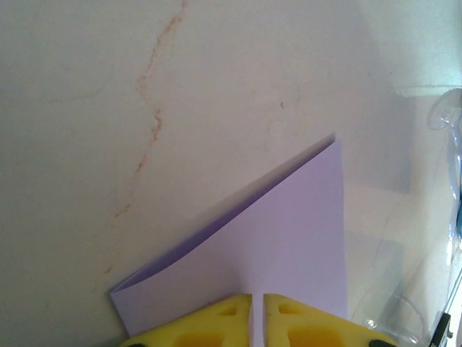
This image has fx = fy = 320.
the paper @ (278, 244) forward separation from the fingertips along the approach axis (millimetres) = 20
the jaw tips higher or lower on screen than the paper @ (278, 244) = lower
